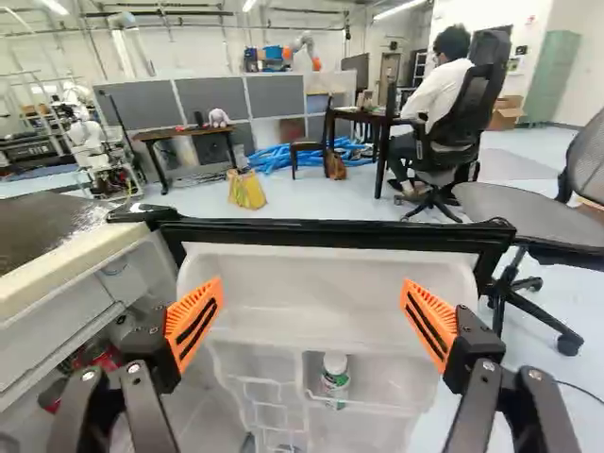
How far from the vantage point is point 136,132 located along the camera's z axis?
8.503ft

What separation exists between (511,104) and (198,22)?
7.900m

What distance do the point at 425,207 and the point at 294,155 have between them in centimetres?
168.1

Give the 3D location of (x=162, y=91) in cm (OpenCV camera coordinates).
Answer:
(-172.3, -168.8, 255.8)

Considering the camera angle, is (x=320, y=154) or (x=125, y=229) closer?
(x=125, y=229)

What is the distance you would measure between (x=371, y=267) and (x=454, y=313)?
17.4 centimetres

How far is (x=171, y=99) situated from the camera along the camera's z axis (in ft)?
8.658

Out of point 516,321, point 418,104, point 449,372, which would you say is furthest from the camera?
point 418,104

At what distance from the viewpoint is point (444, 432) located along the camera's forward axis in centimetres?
71.7

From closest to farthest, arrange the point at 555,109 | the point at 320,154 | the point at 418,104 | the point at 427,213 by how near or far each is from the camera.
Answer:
the point at 418,104, the point at 427,213, the point at 320,154, the point at 555,109

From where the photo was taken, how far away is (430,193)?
1949mm

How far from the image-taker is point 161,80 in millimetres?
2518

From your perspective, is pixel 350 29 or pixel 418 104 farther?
pixel 350 29

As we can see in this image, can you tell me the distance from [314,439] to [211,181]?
9.788 ft

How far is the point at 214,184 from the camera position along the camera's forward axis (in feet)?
9.312

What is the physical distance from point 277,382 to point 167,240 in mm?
317

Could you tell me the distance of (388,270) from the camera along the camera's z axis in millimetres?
305

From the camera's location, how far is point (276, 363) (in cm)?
42.1

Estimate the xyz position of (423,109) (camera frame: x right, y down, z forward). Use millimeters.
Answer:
(770, -882, 1539)

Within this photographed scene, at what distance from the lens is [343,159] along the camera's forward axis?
3312mm

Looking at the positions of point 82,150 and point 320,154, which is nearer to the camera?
point 82,150

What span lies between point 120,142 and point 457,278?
10.879 ft

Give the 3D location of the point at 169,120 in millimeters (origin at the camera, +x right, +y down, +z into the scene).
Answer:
(-1738, -1424, 2716)
